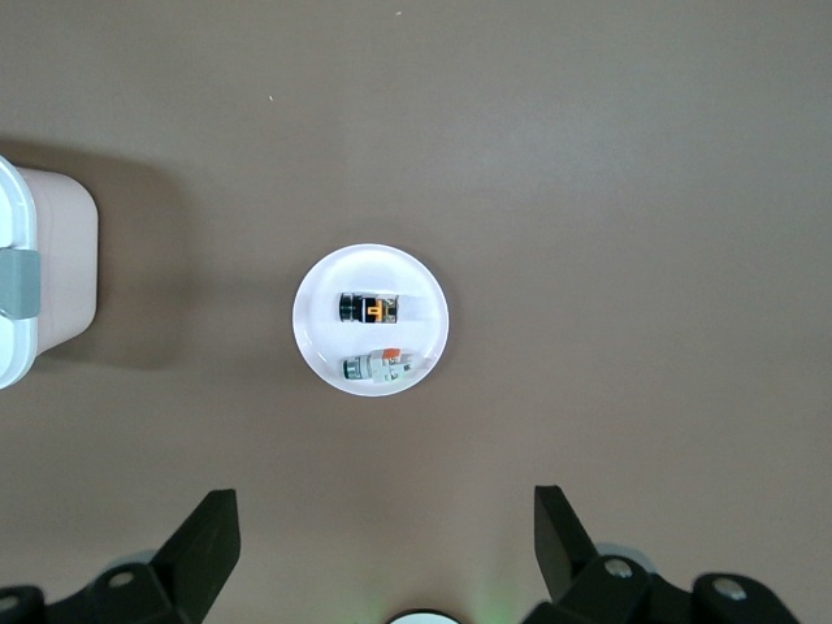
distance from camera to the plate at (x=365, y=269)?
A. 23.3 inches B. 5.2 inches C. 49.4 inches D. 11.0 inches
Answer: A. 23.3 inches
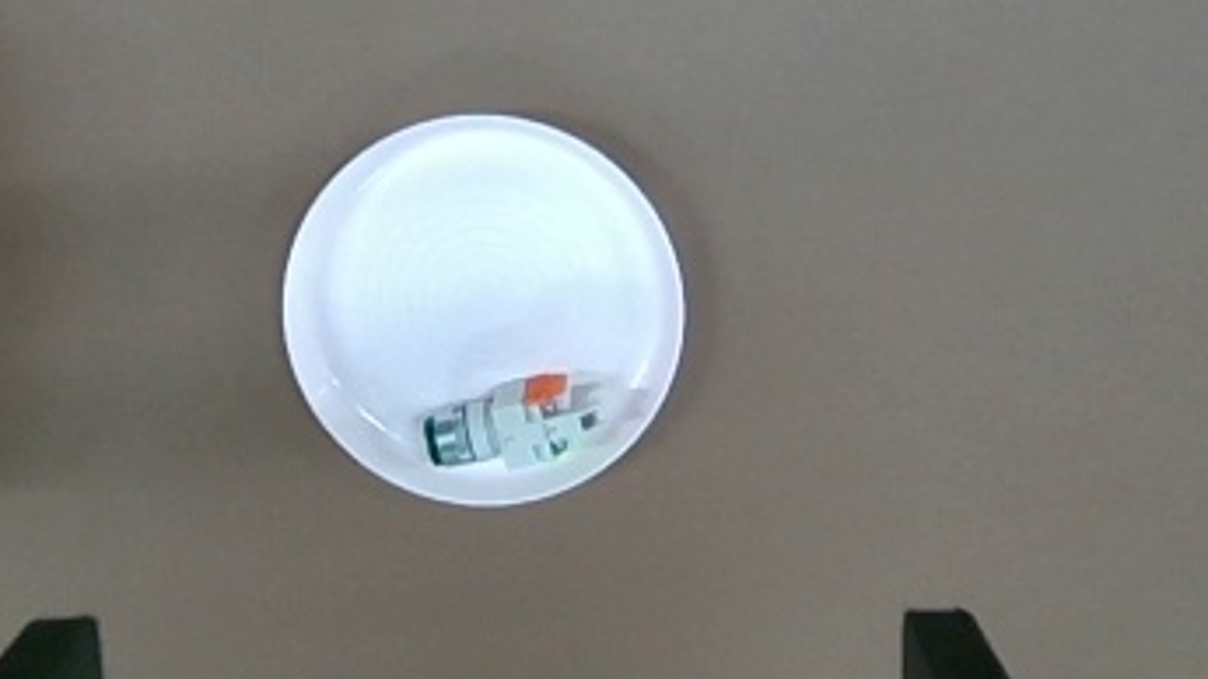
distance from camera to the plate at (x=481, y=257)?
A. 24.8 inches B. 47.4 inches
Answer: A. 24.8 inches
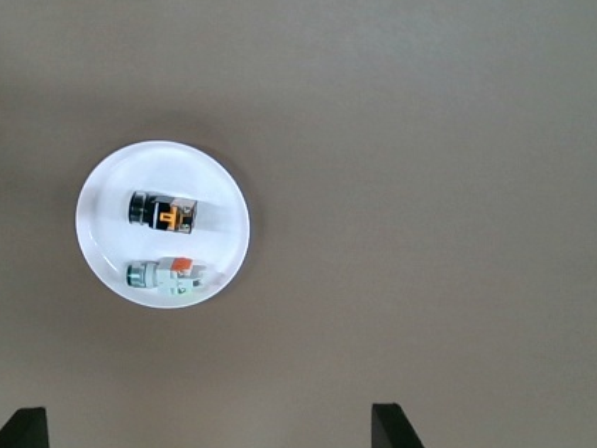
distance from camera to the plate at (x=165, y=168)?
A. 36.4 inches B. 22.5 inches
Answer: B. 22.5 inches
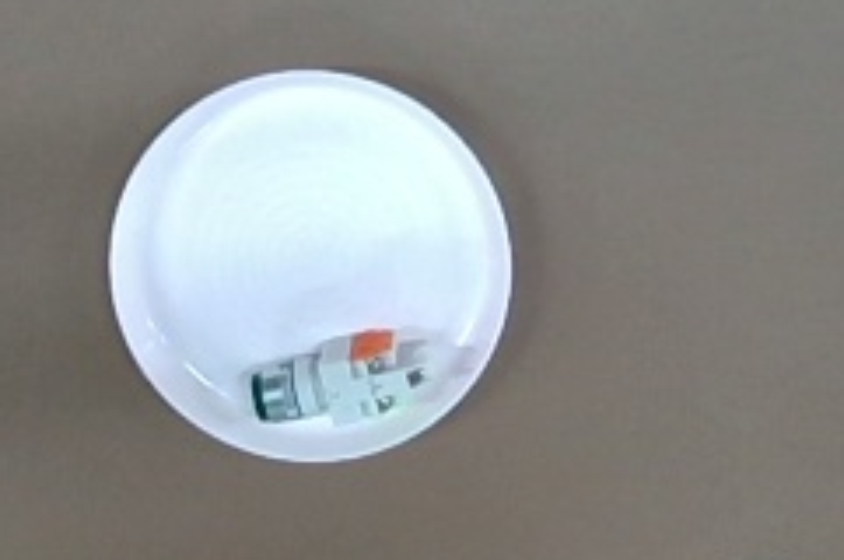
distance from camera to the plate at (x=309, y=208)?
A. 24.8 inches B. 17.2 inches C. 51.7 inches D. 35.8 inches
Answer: A. 24.8 inches
